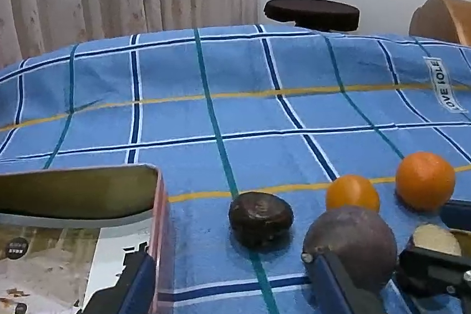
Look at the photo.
Prompt: Which is farther away in this picture, the dark stool at pixel column 325, row 15 or the round dark purple fruit at pixel column 261, row 218? Reply in plain English.
Response: Comparing the round dark purple fruit at pixel column 261, row 218 and the dark stool at pixel column 325, row 15, the more distant object is the dark stool.

Prompt: Does the round dark purple fruit at pixel column 261, row 218 surpass 1 in in width?
Response: Yep.

